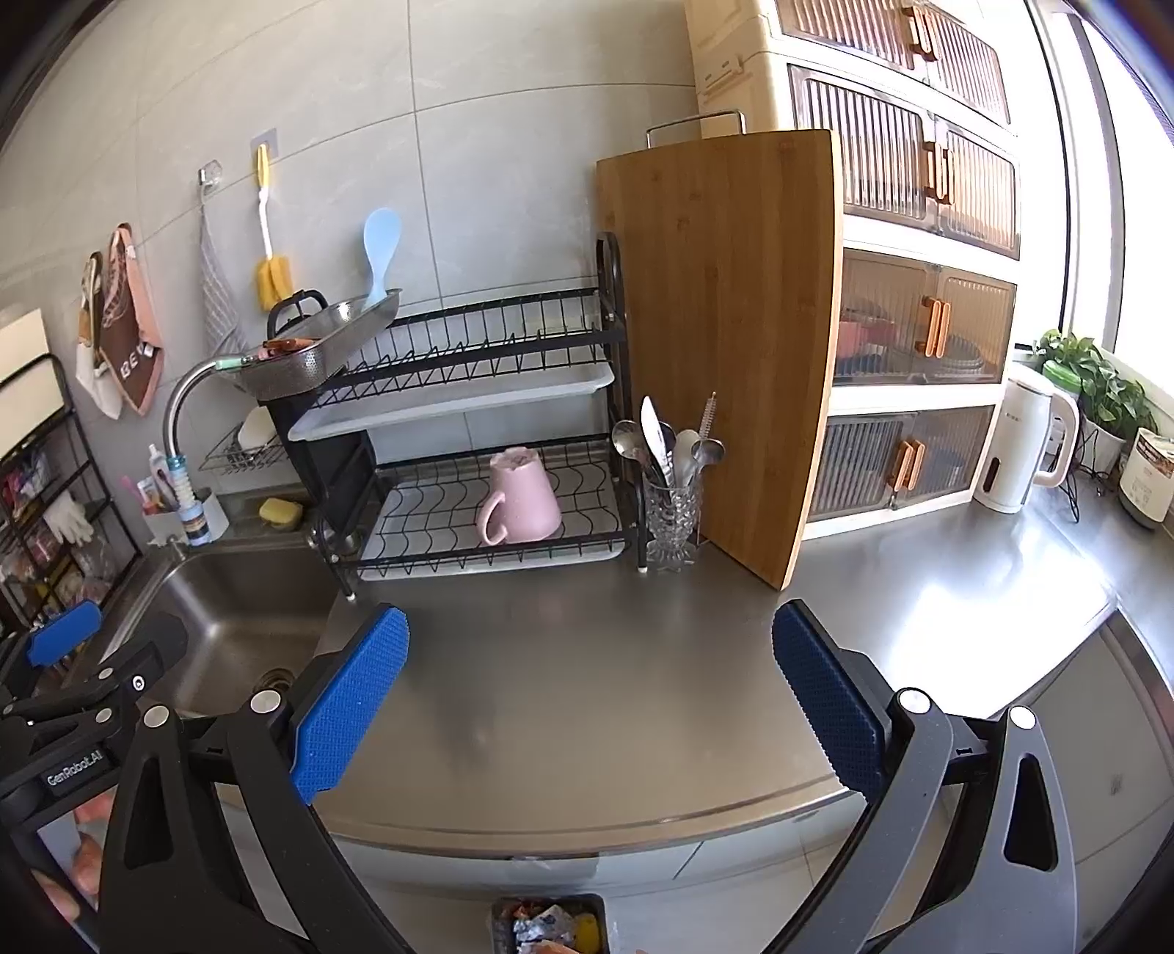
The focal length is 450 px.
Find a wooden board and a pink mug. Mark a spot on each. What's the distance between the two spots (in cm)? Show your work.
Wooden board: pixel (731, 227), depth ~ 37.3 cm
Pink mug: pixel (523, 511), depth ~ 55.1 cm
Gap in the image plane ~ 35.9 cm
Depth gap = 55.1 - 37.3 = 17.8 cm
Distance = sqrt(gap in the image plane**2 + depth gap**2) = sqrt(35.9**2 + 17.8**2) = 40.1 cm
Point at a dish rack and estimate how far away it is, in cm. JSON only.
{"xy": [544, 346], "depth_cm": 39.9}
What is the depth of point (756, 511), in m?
0.500
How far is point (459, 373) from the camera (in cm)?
47.3
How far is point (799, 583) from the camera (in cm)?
51.5
